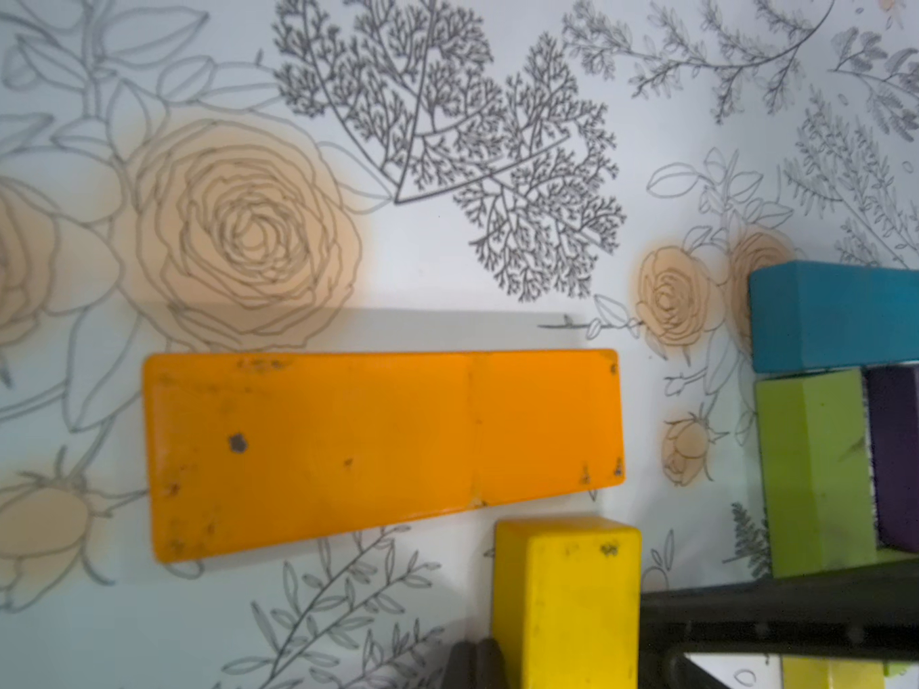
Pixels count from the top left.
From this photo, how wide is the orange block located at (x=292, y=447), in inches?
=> Around 1.1 in.
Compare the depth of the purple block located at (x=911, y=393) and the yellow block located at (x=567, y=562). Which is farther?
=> The purple block.
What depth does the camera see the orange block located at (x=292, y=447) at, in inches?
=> Around 2.8 in.
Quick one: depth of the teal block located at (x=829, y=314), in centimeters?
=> Around 13.2 cm.
